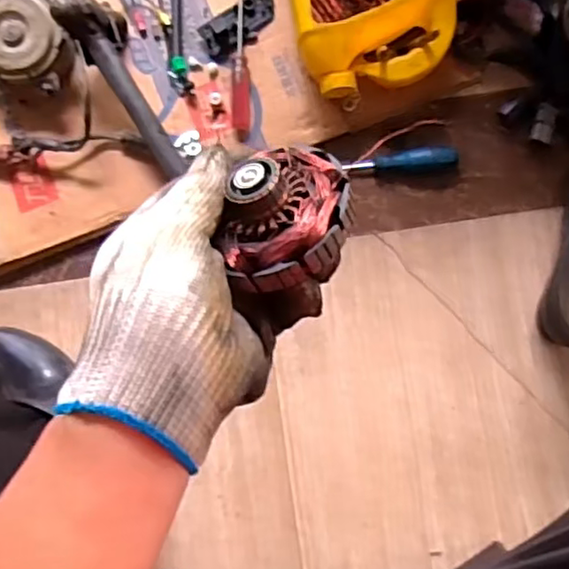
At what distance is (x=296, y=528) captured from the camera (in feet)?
2.448

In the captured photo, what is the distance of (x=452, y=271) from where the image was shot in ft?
2.465

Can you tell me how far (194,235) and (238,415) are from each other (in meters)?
0.510

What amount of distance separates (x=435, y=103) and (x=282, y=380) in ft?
1.230

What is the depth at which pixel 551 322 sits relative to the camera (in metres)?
0.692

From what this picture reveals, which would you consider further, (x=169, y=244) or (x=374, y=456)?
(x=374, y=456)

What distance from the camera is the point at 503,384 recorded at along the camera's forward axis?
0.735m

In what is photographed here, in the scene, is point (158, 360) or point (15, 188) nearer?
point (158, 360)

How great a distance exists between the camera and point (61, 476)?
9.90 inches

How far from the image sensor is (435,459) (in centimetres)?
74.2

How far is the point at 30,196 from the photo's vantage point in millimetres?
789

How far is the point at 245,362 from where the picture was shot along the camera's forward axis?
11.24 inches

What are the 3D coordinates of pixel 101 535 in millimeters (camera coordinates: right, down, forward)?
(-68, 94, 257)

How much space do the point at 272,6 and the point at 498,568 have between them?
2.154 feet

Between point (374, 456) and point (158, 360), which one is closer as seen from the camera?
point (158, 360)

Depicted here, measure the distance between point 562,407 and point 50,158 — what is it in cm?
66.6

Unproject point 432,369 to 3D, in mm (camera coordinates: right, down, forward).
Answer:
(171, 98, 747)

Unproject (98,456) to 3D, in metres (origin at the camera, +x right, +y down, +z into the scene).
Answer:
(-0.069, 0.064, 0.254)

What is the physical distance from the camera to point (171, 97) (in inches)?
31.16

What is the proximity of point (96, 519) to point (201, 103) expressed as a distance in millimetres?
614

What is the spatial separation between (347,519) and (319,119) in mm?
459
